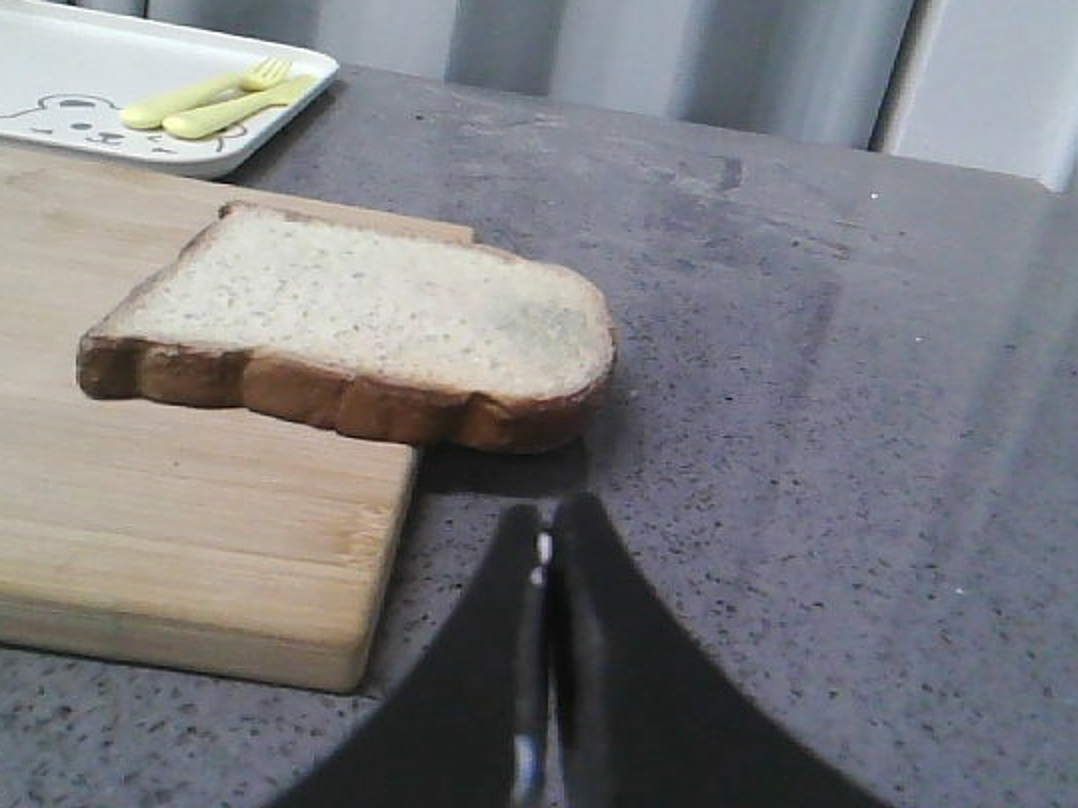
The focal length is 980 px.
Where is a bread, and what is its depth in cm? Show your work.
Location: (363, 333)
Endpoints: (131, 294), (610, 367)
Span in pixels = sqrt((610 - 131)^2 + (367 - 294)^2) = 485 px
Actual span: about 13.5 cm
Distance = focal length * actual span / span in pixels = 980 * 13.5 / 485 = 27.3 cm
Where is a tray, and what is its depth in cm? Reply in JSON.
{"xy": [43, 73], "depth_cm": 55.1}
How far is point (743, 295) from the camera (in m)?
0.439
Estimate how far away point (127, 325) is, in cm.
25.8
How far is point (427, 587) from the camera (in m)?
0.235
